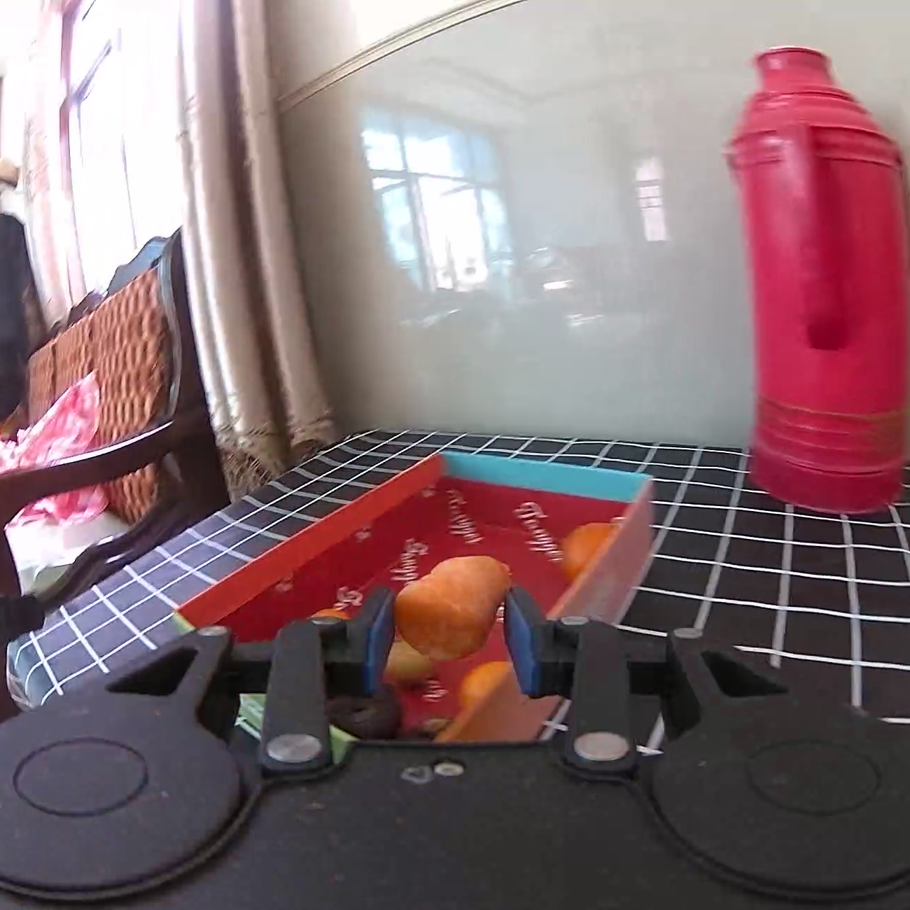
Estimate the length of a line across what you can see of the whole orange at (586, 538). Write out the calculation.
Actual size ≈ 3.4 cm
Edge pixels: (563, 568), (600, 522)
Apparent size = √((600 − 563)² + (568 − 522)²) = 59 px
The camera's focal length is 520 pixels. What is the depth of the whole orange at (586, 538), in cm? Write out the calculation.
Depth = focal length × actual size ÷ apparent size = 520 × 3.4 ÷ 59 = 30.0 cm
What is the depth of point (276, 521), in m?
0.474
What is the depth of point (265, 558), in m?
0.281
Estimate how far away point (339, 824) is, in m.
0.044
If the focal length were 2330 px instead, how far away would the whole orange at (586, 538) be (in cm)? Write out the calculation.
Depth = focal length × actual size ÷ apparent size = 2330 × 3.4 ÷ 59 = 134.3 cm
